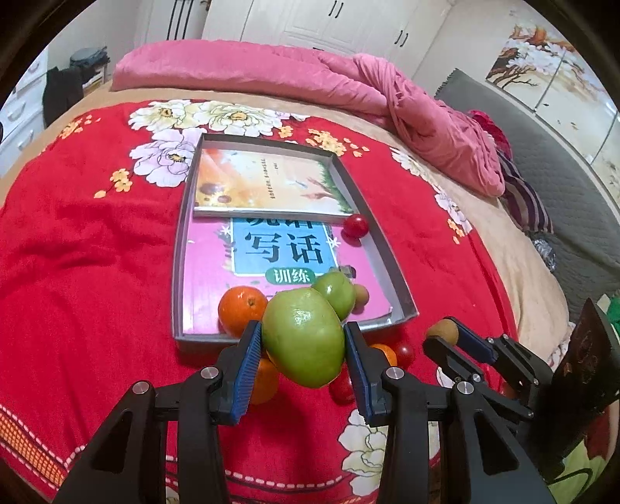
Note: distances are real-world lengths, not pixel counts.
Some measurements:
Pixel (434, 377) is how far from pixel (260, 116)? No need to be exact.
0.54 m
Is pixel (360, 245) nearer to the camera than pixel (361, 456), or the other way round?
pixel (361, 456)
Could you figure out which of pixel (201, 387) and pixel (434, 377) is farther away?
pixel (434, 377)
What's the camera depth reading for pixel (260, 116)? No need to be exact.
0.42 m
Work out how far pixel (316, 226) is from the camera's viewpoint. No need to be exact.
0.29 m
